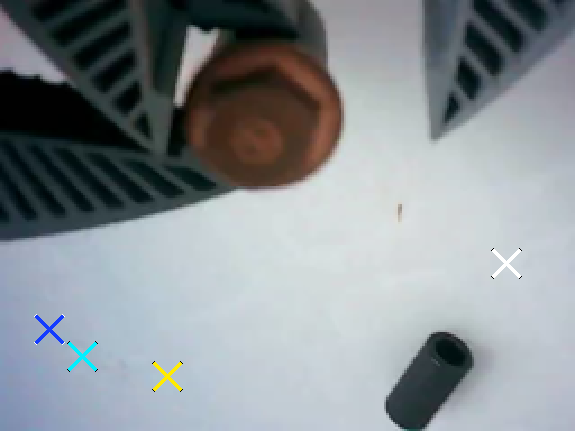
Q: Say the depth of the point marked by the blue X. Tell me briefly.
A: Depth: 22 centimetres.
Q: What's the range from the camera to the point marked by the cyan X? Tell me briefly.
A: That's 22 centimetres.
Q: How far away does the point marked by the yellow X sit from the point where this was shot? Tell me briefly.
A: The depth is 23 centimetres.
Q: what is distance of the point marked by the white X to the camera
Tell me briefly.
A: 31 centimetres.
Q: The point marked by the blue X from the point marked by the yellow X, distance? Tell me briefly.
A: It's about 7 centimetres.
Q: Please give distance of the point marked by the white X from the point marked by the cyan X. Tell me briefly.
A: Roughly 30 centimetres.
